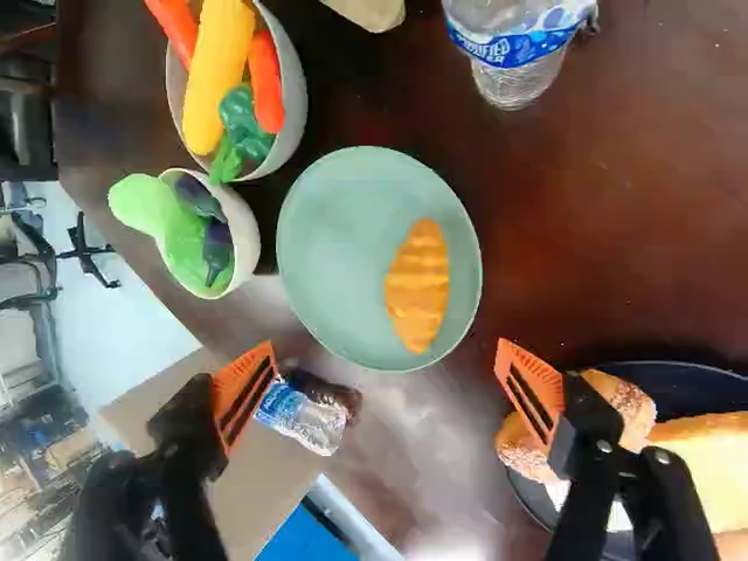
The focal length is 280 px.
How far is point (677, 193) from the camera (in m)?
0.197
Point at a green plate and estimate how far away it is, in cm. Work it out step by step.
Position in the image: (348, 210)
Edge pixels: (298, 178), (459, 339)
Size in pixels = √((459 − 298)² + (339 − 178)²) = 228 px
Actual size ≈ 25.1 cm
Depth = focal length × actual size / size in pixels = 280 × 25.1 / 228 = 30.8 cm
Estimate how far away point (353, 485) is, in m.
0.473
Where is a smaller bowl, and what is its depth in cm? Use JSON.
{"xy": [242, 224], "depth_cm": 33.5}
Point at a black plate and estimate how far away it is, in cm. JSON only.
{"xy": [684, 388], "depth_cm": 22.7}
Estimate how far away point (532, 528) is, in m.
0.344
